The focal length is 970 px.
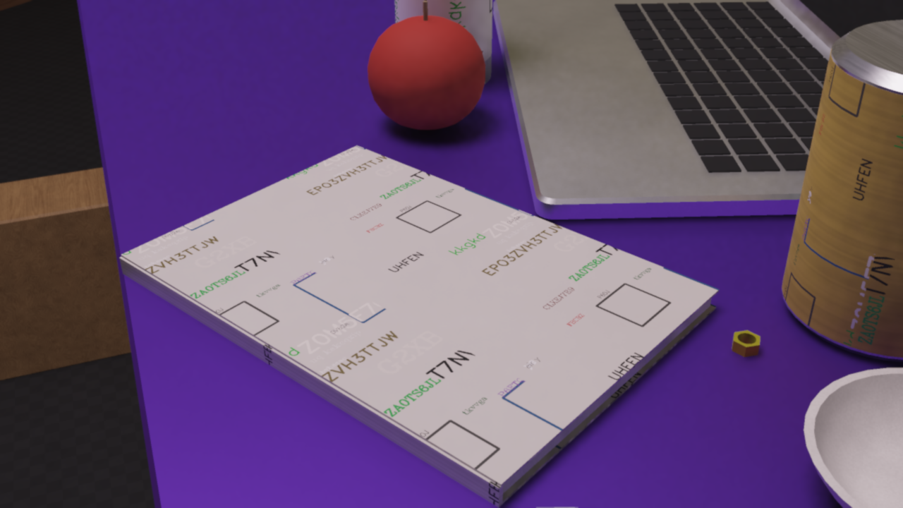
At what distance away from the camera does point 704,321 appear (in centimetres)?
38.7

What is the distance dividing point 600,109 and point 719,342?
20.0 centimetres

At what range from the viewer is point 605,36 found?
2.095ft

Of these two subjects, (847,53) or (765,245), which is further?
(765,245)

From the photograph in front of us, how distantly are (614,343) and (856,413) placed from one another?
3.38 inches

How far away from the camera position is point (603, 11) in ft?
2.24

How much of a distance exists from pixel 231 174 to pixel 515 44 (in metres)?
0.22

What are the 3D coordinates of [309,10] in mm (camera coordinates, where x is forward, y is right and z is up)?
(728, -107, 183)

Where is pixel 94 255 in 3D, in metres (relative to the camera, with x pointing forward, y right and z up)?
(1.722, -0.636, -0.003)

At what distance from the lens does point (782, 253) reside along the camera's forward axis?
0.43 meters

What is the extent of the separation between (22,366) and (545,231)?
1.60 metres

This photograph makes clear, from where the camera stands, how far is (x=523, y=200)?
473 mm

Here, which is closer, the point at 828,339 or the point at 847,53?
the point at 847,53

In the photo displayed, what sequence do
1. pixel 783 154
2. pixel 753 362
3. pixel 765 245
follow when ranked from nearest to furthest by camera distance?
pixel 753 362 → pixel 765 245 → pixel 783 154

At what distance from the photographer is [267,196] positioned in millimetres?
459

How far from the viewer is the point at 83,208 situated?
1.67 meters

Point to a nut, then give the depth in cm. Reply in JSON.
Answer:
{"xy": [746, 343], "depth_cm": 36.6}

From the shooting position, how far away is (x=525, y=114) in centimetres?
53.1
